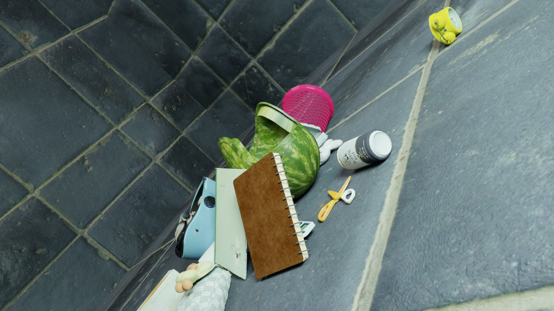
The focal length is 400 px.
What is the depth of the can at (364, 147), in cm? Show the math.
Opposite edges: (337, 159), (391, 141)
Real size parallel to the image plane ≈ 12.0 cm
Apparent size = √((391 - 337)² + (159 - 141)²) = 57 px
Depth = focal length × real size / apparent size = 400 × 12.0 / 57 = 84.2 cm
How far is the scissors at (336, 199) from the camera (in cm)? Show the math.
Opposite edges: (350, 176), (318, 220)
Real size parallel to the image plane ≈ 11.4 cm
Apparent size = √((350 - 318)² + (220 - 176)²) = 54 px
Depth = focal length × real size / apparent size = 400 × 11.4 / 54 = 84.4 cm
